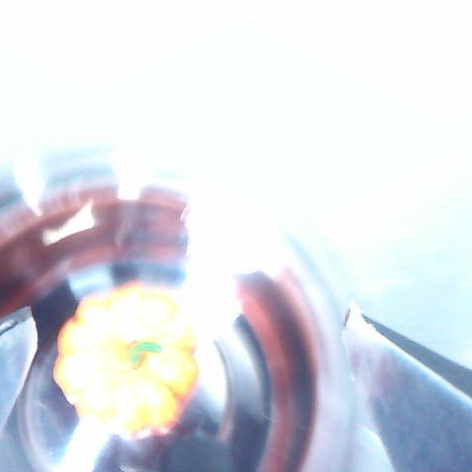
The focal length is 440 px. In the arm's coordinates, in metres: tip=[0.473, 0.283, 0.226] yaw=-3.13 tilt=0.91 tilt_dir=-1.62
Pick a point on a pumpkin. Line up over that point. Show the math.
Pumpkin: pixel (125, 368)
Going straight down, the gripper lands at: (168, 400)
Offset right in the picture ≈ -0.025 m
Offset up in the picture ≈ 0.016 m
Picture right, in the arm's axes = (cos(yaw), sin(yaw)) = (cos(-3.13), sin(-3.13)) = (-1.000, -0.012)
Picture up, in the arm's axes = (-sin(yaw), cos(yaw)) = (0.012, -1.000)
Move = offset right × picture right + offset up × picture up = -0.025 × (-1.000, -0.012) + 0.016 × (0.012, -1.000) = (0.025, -0.016) m
Target = tip + move = (0.473, 0.283) + (0.025, -0.016) = (0.498, 0.267) m
Distance to move = √(0.025² + (-0.016)²) = 0.030 m
Lined up to begin with (within 0.02 m)? 0.030 ≥ 0.02, so no
